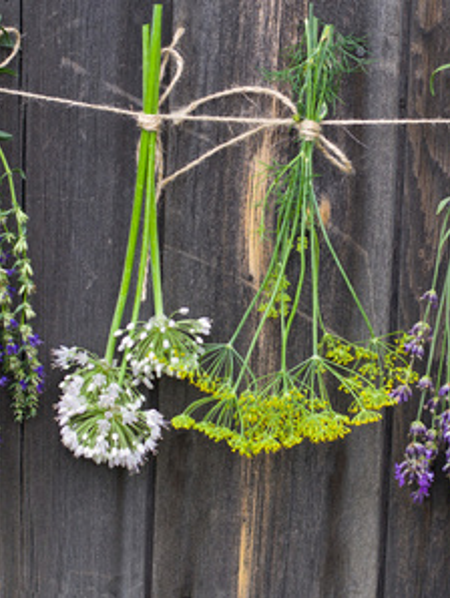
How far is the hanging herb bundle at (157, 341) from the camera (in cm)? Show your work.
Edges: (163, 49), (60, 430)
Actual size ≈ 28.7 cm
Size in the image = √((163 − 60)² + (430 − 49)²) = 395 px
Focal length ≈ 1540 px
Distance = focal length × actual size / size in the image = 1540 × 28.7 / 395 = 111.9 cm
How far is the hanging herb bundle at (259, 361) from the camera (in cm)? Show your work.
Edges: (360, 41), (237, 451)
Actual size ≈ 31.4 cm
Size in the image = √((360 − 237)² + (451 − 41)²) = 428 px
Distance = focal length × actual size / size in the image = 1540 × 31.4 / 428 = 113.0 cm
